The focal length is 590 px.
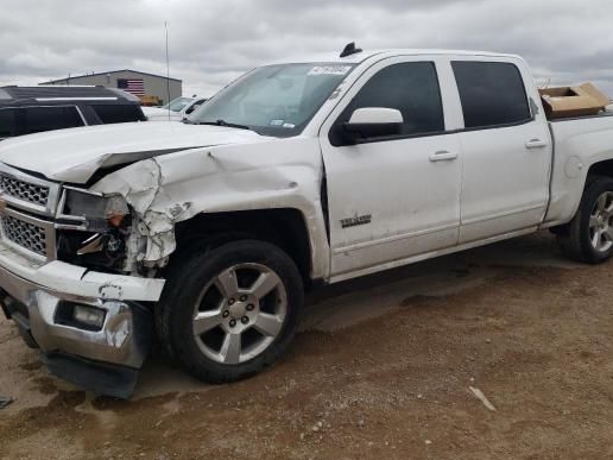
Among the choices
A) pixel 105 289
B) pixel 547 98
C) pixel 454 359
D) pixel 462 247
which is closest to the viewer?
pixel 105 289

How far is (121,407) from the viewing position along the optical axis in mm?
3163

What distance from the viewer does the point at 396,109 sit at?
371 cm

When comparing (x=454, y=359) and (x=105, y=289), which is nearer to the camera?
(x=105, y=289)

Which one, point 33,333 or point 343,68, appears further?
point 343,68

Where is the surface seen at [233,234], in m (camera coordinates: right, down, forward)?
(-0.41, 0.03, 3.30)

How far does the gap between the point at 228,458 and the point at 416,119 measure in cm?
250

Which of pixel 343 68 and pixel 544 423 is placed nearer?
pixel 544 423

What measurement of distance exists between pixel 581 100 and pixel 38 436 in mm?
5089

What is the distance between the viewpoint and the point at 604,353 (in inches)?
144

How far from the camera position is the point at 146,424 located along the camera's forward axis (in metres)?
2.98

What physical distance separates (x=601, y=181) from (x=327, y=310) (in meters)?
2.90

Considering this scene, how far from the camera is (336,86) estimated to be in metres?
3.74

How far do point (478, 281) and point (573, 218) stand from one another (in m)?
1.08

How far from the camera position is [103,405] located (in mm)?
3179

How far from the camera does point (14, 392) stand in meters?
3.34

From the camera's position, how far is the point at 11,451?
281 centimetres

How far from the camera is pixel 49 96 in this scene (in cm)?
920

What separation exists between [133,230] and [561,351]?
2.70 metres

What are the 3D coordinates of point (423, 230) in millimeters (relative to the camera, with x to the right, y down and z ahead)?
(810, -1, 4031)

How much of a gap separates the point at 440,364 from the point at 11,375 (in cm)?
253

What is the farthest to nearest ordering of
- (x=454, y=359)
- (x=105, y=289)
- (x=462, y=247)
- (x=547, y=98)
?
(x=547, y=98)
(x=462, y=247)
(x=454, y=359)
(x=105, y=289)

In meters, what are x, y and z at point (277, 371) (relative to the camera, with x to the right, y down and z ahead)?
(-0.17, 0.83, 3.48)
